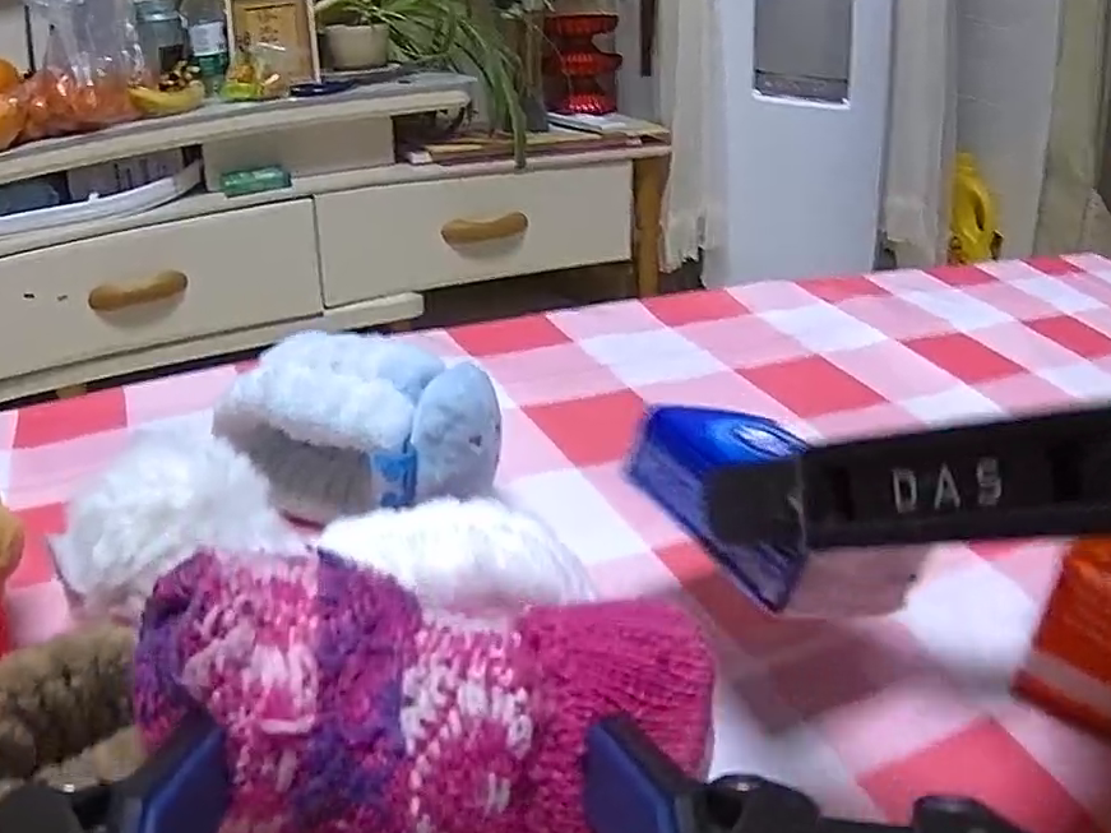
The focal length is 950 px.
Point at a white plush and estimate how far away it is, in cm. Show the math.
Pixel: (180, 494)
Edge pixels: (52, 562), (262, 475)
Apparent size = sqrt((262 - 52)**2 + (562 - 475)**2) = 227 px
True size ~ 6.3 cm
Depth = focal length * true size / apparent size = 950 * 6.3 / 227 = 26.4 cm
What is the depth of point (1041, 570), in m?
0.277
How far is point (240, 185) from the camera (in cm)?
124.9
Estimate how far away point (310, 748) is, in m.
0.136
